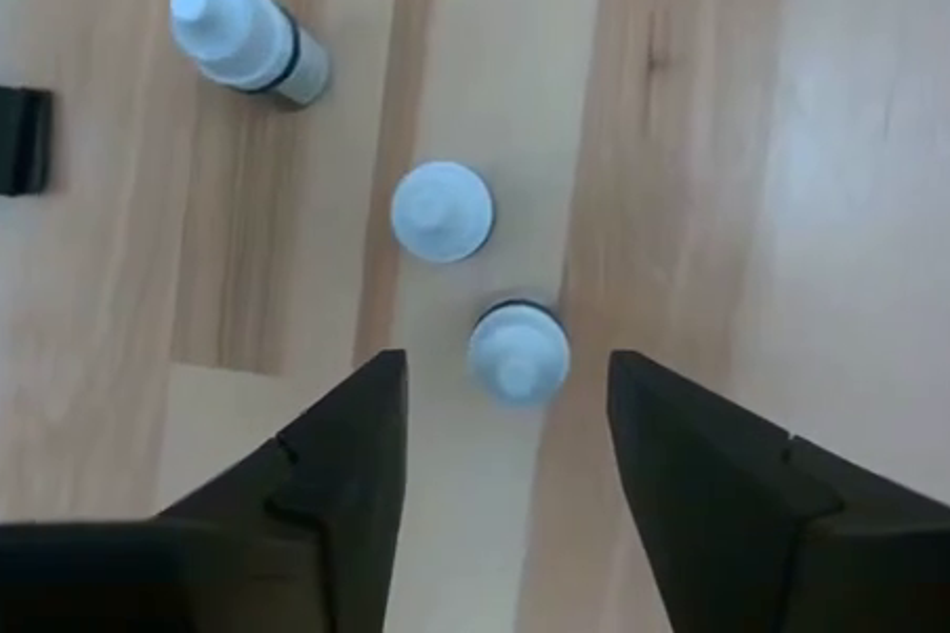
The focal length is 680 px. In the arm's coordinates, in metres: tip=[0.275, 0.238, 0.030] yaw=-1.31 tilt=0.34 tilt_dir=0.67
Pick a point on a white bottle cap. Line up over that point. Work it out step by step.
White bottle cap: at (234, 30)
Going straight down, the gripper lands at: (510, 370)
Error right in the image ≈ -0.047 m
Error up in the image ≈ 0.056 m
Image right, in the arm's axes = (cos(yaw), sin(yaw)) = (cos(-1.31), sin(-1.31)) = (0.258, -0.966)
Image up, in the arm's axes = (-sin(yaw), cos(yaw)) = (0.966, 0.258)
Move = error right · image right + error up · image up = -0.047 · (0.258, -0.966) + 0.056 · (0.966, 0.258) = (0.042, 0.060) m
Target = tip + move = (0.275, 0.238) + (0.042, 0.060) = (0.317, 0.298) m
Length of the move = √(0.042² + 0.060²) = 0.073 m
Lined up before the move (within 0.02 m)? 0.073 ≥ 0.02, so no
